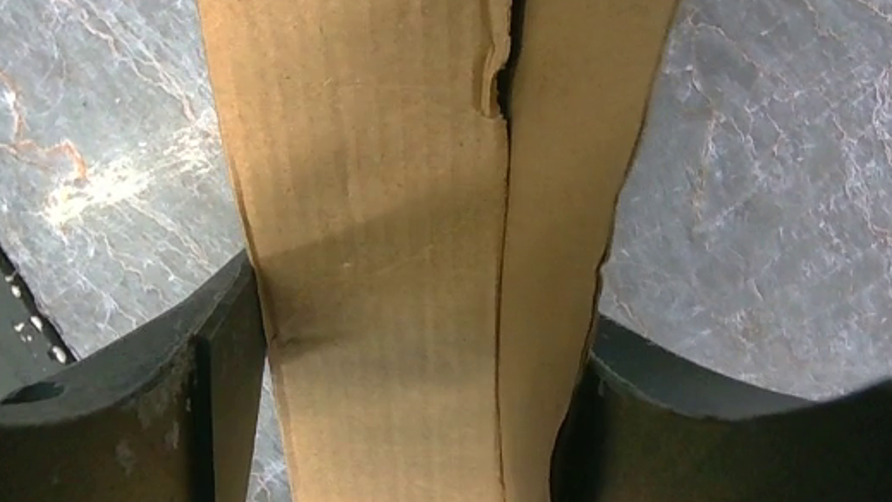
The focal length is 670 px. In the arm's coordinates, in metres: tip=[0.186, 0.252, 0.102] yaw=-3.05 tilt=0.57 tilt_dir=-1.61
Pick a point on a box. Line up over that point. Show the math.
Box: at (430, 176)
Going straight down, the gripper lands at: (380, 263)
Gap right in the picture ≈ 0.006 m
Gap up in the picture ≈ 0.030 m
Picture right, in the arm's axes = (cos(yaw), sin(yaw)) = (cos(-3.05), sin(-3.05)) = (-0.996, -0.091)
Picture up, in the arm's axes = (-sin(yaw), cos(yaw)) = (0.091, -0.996)
Move = gap right * picture right + gap up * picture up = 0.006 * (-0.996, -0.091) + 0.030 * (0.091, -0.996) = (-0.003, -0.030) m
Goal = tip + move = (0.186, 0.252) + (-0.003, -0.030) = (0.183, 0.222) m
Length of the move = sqrt((-0.003)^2 + (-0.030)^2) = 0.030 m
Lined up to begin with (within 0.02 m)? 0.030 >= 0.02, so no
